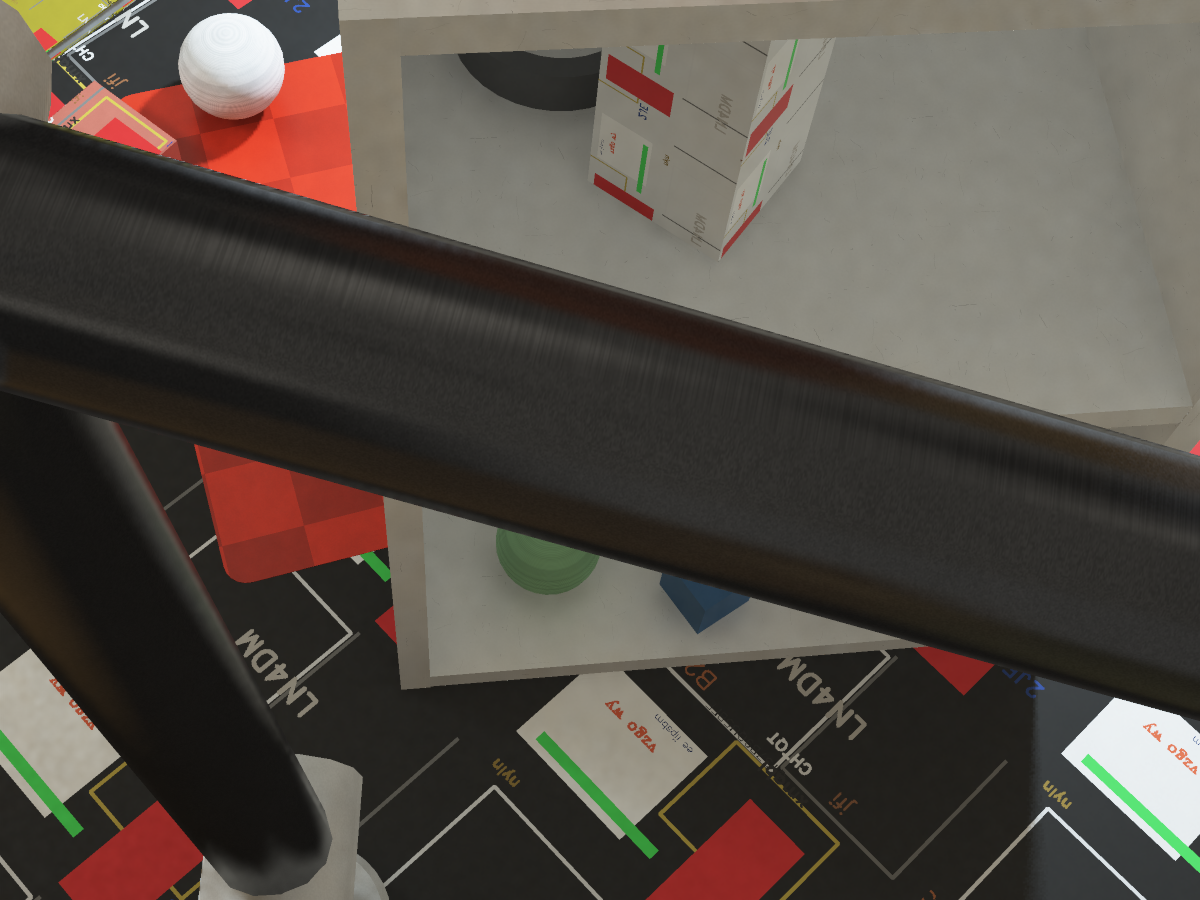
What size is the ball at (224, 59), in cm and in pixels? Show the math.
Actual size ≈ 6.3 cm
Edges: (193, 28), (269, 104)
Size in pixels = √((269 - 193)² + (104 - 28)²) = 107 px
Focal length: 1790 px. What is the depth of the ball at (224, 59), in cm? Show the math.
Depth = focal length · actual size / size in pixels = 1790 · 6.3 / 107 = 105.4 cm
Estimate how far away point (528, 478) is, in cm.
31.0
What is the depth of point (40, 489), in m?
0.38
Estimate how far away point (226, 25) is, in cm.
107.2
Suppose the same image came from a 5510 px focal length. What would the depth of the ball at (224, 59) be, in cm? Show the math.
Depth = focal length · actual size / size in pixels = 5510 · 6.3 / 107 = 324.4 cm
